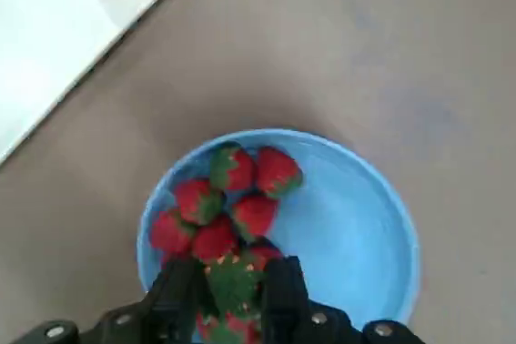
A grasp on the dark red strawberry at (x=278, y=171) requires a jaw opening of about 2.9 cm.
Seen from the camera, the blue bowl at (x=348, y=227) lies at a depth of 25.7 cm.
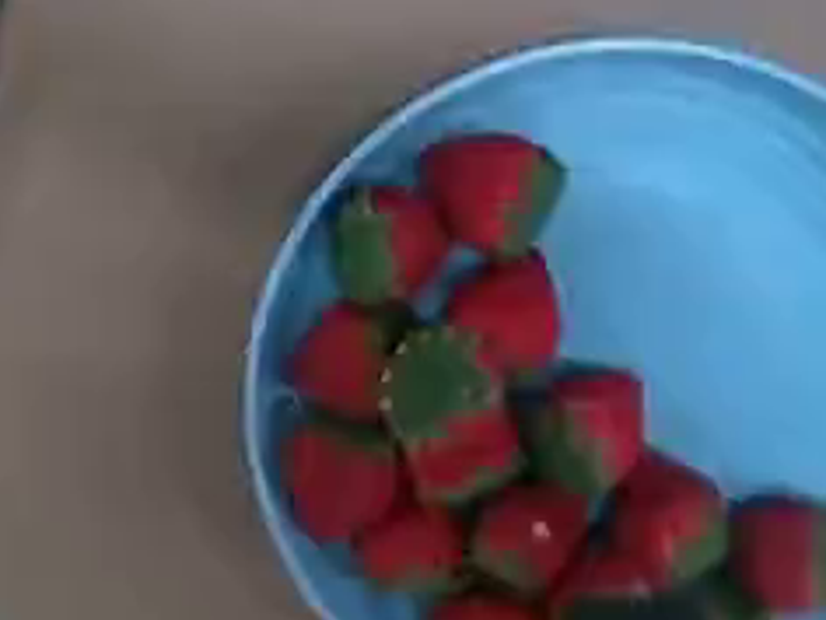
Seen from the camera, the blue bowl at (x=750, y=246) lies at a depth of 36.7 cm.
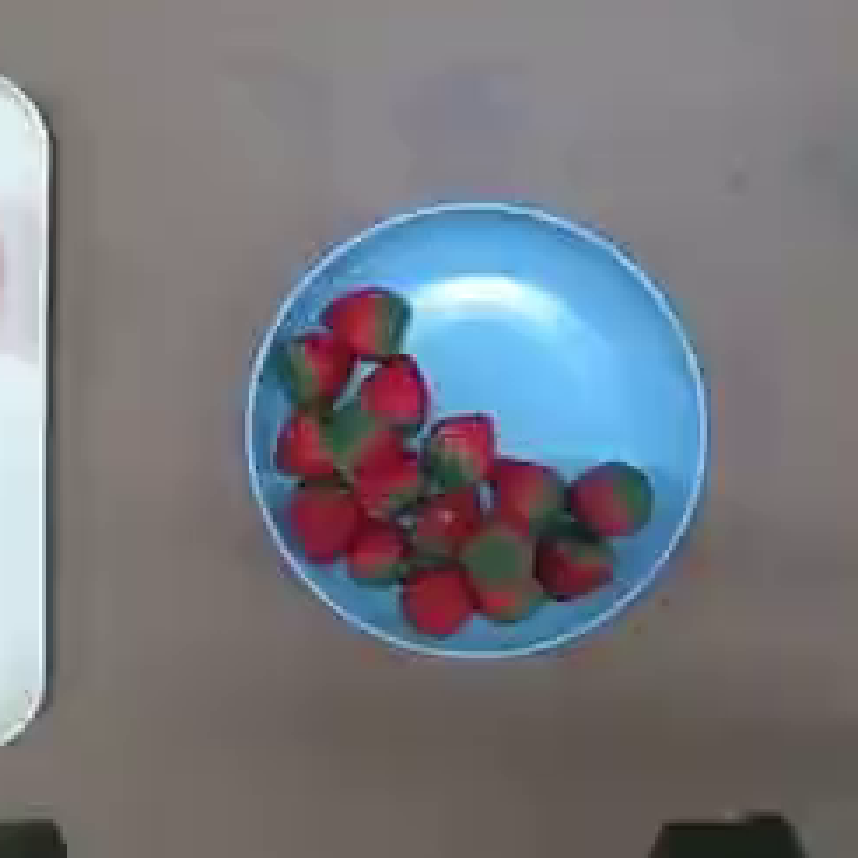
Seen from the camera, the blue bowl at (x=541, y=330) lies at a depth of 59.8 cm.
